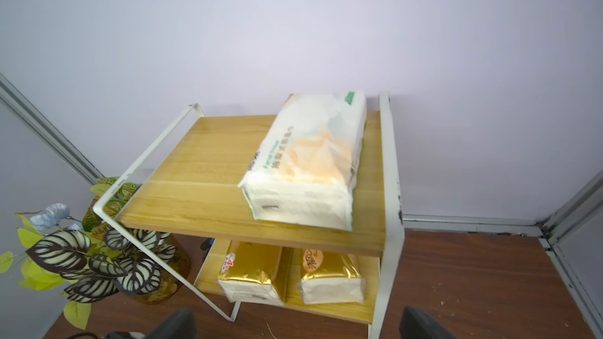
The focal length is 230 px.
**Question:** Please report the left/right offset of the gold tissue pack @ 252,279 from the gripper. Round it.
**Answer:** Left 5 cm

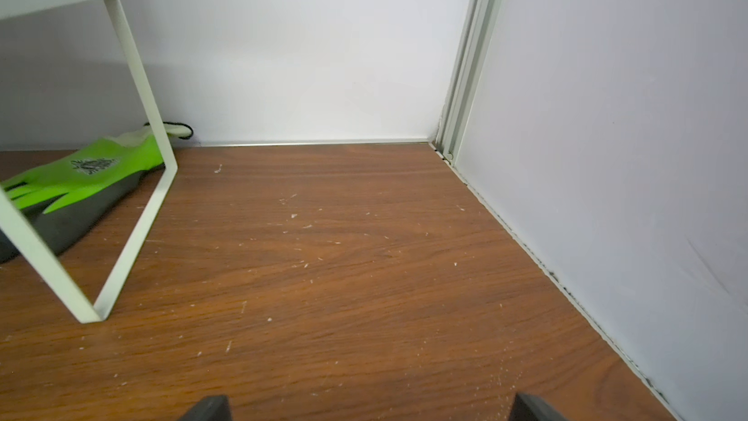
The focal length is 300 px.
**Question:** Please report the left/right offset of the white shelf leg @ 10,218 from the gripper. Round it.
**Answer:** Left 18 cm

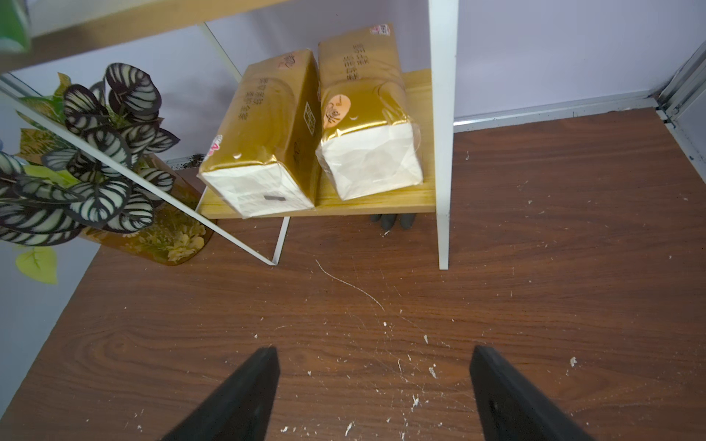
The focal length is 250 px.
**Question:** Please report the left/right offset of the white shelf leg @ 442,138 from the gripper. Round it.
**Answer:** Right 5 cm

